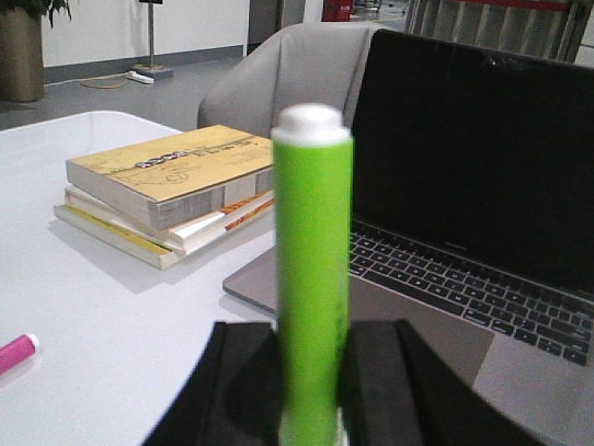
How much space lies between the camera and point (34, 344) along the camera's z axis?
38.2 cm

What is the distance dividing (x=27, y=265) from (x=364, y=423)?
0.469 metres

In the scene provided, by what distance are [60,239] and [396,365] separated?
1.626ft

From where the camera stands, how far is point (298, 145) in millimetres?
88

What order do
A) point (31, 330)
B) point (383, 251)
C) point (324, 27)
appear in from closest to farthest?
point (31, 330), point (383, 251), point (324, 27)

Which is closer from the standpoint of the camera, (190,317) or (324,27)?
(190,317)

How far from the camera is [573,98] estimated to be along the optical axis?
1.595 feet

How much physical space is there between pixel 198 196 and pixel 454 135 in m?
0.262

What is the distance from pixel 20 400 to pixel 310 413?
1.021ft

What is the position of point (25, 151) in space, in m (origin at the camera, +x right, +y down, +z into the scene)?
(-0.353, -0.093, 0.712)

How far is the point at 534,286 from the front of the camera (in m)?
0.521

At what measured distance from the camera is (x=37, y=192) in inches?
24.16

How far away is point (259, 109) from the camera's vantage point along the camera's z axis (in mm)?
1011

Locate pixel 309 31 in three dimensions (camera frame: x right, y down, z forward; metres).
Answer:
(0.024, -0.357, 1.004)

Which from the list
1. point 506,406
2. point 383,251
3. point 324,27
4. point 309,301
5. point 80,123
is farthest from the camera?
point 324,27

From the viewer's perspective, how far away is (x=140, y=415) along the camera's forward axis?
0.350m

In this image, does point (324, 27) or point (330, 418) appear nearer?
point (330, 418)

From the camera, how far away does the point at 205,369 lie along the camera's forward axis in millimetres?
96

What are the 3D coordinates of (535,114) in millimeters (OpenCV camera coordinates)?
(223, -101, 504)

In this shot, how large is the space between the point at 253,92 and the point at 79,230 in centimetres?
53.5

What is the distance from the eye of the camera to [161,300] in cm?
45.8

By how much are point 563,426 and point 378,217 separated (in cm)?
29.2

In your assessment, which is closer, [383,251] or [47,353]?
[47,353]
